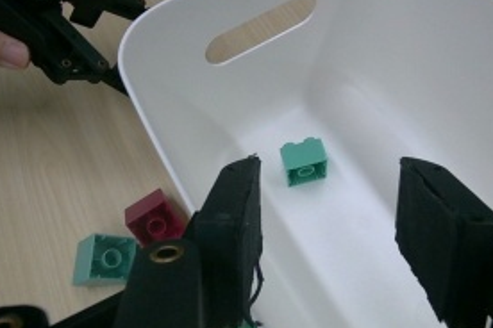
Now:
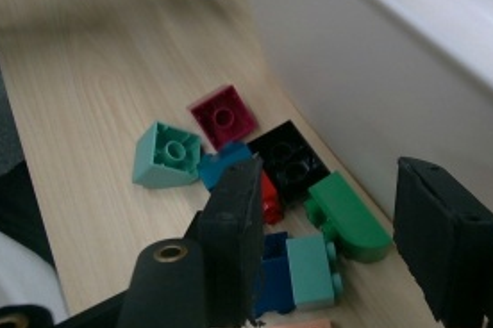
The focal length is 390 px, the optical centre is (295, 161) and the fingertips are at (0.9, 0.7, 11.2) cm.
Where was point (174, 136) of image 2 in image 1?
[111, 243]
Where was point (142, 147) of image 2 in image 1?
[82, 251]
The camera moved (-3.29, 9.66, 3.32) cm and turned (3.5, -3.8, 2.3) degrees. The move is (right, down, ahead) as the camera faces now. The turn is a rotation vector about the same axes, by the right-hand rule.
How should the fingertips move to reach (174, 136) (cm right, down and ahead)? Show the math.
In image 1: (111, 243)
Lens distortion: small
Without the rotation = (111, 243) rotated by (-3.5, 3.8, -2.3) degrees = (143, 272)
Parallax in y = 272 − 136 = 136 px
Pixels from centre = 272 − 161 = 111 px
Depth = (focal length × move down − pixels from centre × move ahead) / parallax = (390 × 9.66 − 111 × 3.32) / 136 = (3767.4 − 368.52) / 136 = 3398.88 / 136 = 25.0 cm
Right of the camera = (x − centre x) × depth / focal length = (174 − 295) × 25.0 / 390 = -7.8 cm
Down from the camera = (y − centre y) × depth / focal length = (136 − 161) × 25.0 / 390 = -1.6 cm
From the fingertips = (right, down, depth) − fingertips = (-7.8, -1.6, 25.0) − (0.9, 0.7, 11.2) = (-8.7, -2.3, 13.8) cm
Between the fingers? no
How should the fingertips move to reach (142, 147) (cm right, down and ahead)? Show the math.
In image 1: (82, 251)
Lens distortion: small
Without the rotation = (82, 251) rotated by (-3.5, 3.8, -2.3) degrees = (115, 281)
Parallax in y = 281 − 147 = 134 px
Pixels from centre = 281 − 161 = 120 px
Depth = (focal length × move down − pixels from centre × move ahead) / parallax = (390 × 9.66 − 120 × 3.32) / 134 = (3767.4 − 398.4) / 134 = 3369 / 134 = 25.1 cm
Right of the camera ≈ -10.0 cm
Down from the camera ≈ -1.0 cm
From the fingertips = (right, down, depth) − fingertips = (-10.0, -1.0, 25.1) − (0.9, 0.7, 11.2) = (-10.9, -1.7, 13.9) cm
Between the fingers? no
